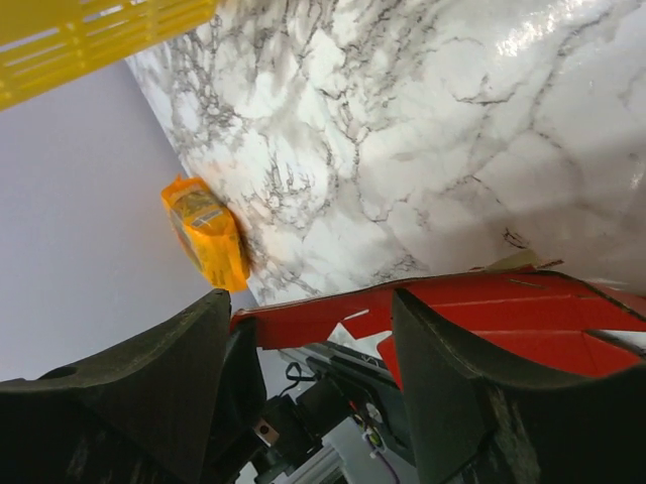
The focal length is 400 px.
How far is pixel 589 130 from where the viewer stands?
144 millimetres

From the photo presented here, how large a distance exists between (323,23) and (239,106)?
177 mm

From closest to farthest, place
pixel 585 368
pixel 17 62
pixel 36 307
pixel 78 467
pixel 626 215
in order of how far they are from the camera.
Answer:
1. pixel 78 467
2. pixel 626 215
3. pixel 585 368
4. pixel 17 62
5. pixel 36 307

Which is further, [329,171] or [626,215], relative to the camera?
[329,171]

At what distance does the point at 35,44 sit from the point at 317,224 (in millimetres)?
239

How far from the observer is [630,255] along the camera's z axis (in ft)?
0.504

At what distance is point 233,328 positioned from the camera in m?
0.221

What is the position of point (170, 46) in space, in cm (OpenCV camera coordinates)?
(-18.7, -23.7, 47.1)

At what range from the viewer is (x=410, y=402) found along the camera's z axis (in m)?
0.114

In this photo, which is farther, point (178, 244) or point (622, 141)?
point (178, 244)

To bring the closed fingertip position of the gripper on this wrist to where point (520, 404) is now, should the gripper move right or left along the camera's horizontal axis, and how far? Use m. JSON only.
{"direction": "right", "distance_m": 0.030}

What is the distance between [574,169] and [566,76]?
0.036 meters

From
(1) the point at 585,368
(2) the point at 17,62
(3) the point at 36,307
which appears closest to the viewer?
(1) the point at 585,368

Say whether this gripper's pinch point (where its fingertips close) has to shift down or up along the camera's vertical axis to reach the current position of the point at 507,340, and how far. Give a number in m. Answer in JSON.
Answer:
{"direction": "down", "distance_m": 0.028}

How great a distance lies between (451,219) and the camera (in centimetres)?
22.5

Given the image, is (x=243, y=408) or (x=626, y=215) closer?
(x=626, y=215)

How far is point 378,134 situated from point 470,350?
18.1cm

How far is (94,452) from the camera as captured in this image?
0.204ft

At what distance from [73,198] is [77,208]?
18mm

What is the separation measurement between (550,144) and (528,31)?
0.044 meters

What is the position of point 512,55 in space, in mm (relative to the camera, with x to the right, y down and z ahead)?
(73, -74, 154)

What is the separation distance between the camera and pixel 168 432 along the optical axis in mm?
88

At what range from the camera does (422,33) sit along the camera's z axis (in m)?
0.182

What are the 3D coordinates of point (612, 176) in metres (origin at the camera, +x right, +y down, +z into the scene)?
(0.107, -0.025, 0.146)

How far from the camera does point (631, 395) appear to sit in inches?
1.42

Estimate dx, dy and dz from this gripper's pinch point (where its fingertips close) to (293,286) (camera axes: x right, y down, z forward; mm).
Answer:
(-37, 38, 383)

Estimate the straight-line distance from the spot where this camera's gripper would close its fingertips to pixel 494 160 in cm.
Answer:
10.9
